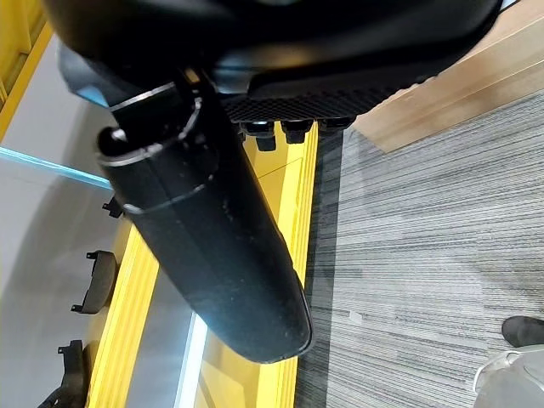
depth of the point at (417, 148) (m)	0.743
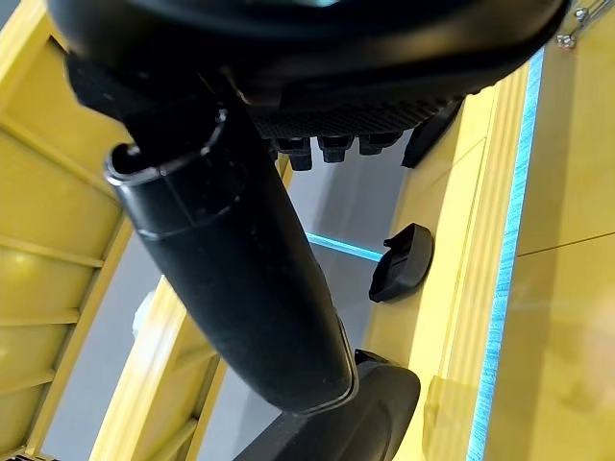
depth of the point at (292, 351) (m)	0.087
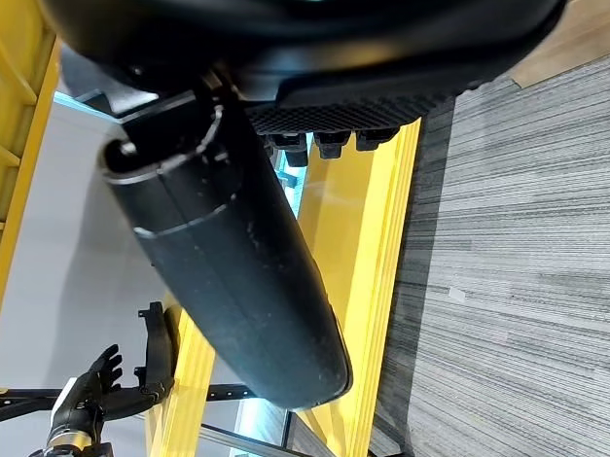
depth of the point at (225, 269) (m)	0.063
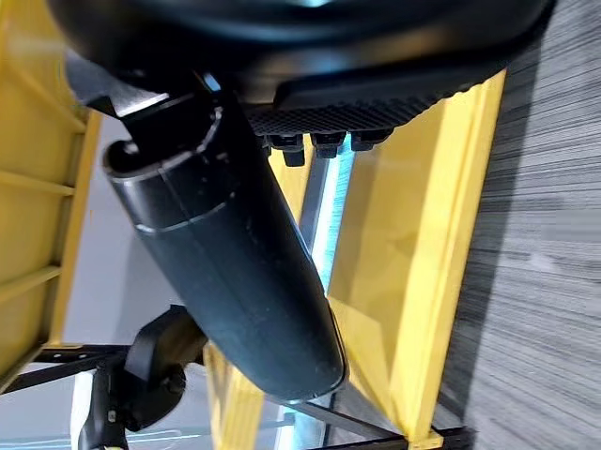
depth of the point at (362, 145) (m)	0.110
